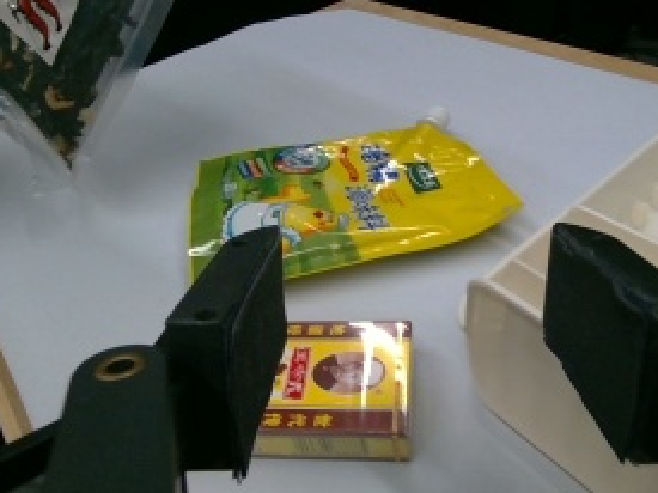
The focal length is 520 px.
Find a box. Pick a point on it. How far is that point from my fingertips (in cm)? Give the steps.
Where the fingertips would meet: pixel (413, 255), depth ≈ 11.2 cm
Box: pixel (340, 408), depth ≈ 21.9 cm
Ahead = object depth − fingertip depth = 21.9 − 11.2 = 10.7 cm
Right of the fingertips ≈ -2.2 cm
Down from the fingertips ≈ 7.1 cm
Distance = √(ahead² + right² + down²) = √(10.7² + (-2.2)² + 7.1²) = 13.0 cm
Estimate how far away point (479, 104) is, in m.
0.46
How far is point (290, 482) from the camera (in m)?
0.22
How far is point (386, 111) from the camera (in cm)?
46.4
